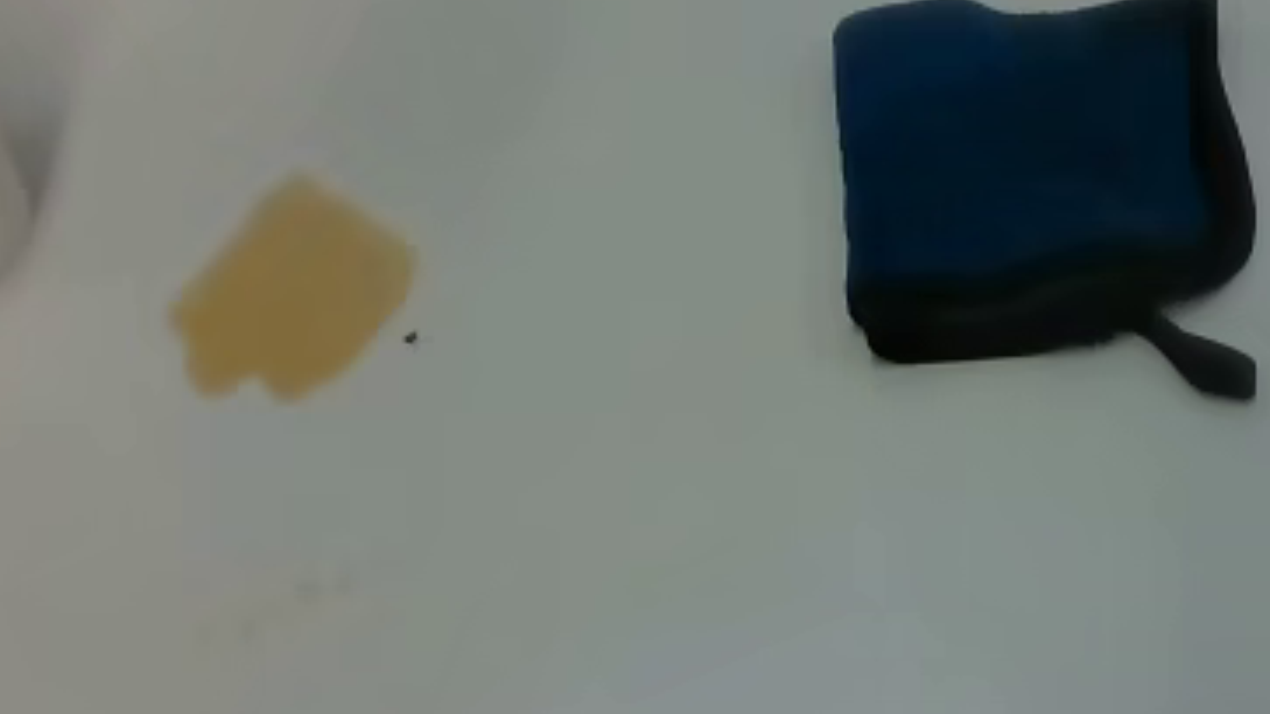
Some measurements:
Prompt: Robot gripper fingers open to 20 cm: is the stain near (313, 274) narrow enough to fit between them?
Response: Yes

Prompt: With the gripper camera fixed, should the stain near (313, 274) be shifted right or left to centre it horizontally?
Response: right

